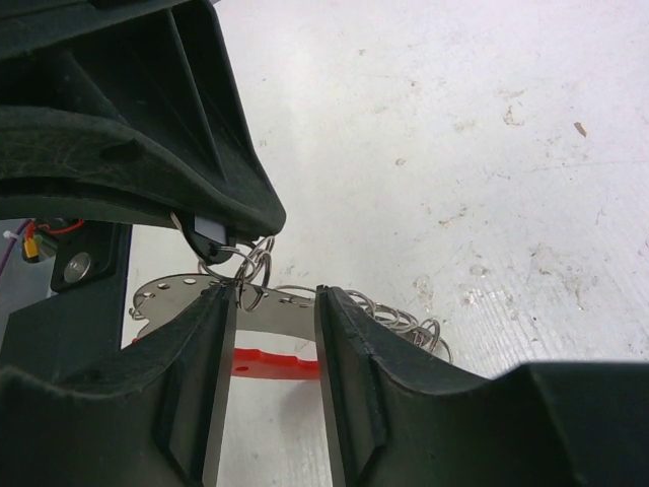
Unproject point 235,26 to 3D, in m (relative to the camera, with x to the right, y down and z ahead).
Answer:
(-0.103, -0.251, 0.500)

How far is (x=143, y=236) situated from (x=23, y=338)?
0.450ft

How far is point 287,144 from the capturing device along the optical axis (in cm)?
36.8

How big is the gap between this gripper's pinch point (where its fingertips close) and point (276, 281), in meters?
0.157

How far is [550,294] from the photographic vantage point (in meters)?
0.240

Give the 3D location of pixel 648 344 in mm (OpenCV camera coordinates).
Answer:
(148, 46, 216)

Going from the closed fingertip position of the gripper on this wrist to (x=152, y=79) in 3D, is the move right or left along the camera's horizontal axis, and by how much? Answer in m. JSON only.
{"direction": "left", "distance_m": 0.029}

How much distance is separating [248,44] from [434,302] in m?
0.358

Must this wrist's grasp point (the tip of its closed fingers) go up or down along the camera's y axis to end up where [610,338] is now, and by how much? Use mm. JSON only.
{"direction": "down", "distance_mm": 27}

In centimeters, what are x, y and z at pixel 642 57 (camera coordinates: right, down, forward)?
(19.8, -11.7, 29.3)

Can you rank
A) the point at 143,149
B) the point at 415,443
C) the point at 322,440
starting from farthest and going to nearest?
the point at 322,440 > the point at 143,149 > the point at 415,443

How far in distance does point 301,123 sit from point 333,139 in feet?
0.132

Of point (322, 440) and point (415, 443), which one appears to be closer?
point (415, 443)

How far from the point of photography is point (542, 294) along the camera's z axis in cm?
24.2

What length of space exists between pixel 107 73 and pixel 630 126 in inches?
11.37

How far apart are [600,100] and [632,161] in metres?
0.050

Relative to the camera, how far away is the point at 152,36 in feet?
0.358

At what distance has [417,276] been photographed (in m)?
0.270

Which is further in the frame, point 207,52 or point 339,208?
point 339,208

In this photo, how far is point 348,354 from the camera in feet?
0.315

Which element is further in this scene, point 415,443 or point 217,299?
point 217,299

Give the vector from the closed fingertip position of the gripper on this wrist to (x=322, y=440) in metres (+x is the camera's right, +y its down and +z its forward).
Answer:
(0.016, 0.090, 0.092)

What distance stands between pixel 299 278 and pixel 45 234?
28.0 centimetres

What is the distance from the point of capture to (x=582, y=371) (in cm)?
3.6

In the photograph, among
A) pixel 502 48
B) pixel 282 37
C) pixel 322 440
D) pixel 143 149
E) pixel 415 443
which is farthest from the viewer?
pixel 282 37

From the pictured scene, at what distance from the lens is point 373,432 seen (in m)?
0.071

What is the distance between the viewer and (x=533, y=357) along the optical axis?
22.8 cm
